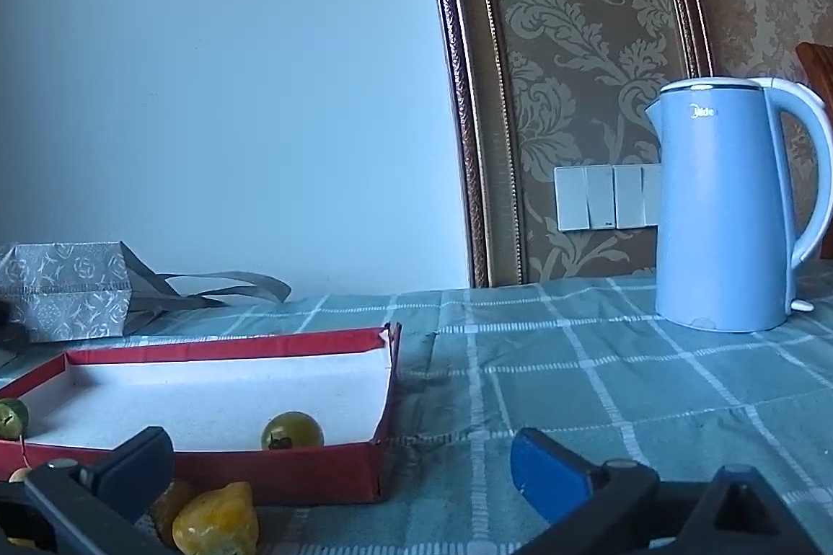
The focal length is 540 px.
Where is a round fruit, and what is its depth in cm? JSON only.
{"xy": [294, 429], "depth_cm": 28.6}
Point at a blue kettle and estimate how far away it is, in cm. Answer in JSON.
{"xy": [730, 247], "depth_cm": 38.8}
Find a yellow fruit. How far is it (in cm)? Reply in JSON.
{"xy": [214, 530], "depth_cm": 20.8}
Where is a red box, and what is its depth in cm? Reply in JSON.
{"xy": [214, 394], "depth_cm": 41.9}
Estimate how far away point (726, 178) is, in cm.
38.1
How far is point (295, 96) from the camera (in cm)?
81.4
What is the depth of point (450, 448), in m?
0.301
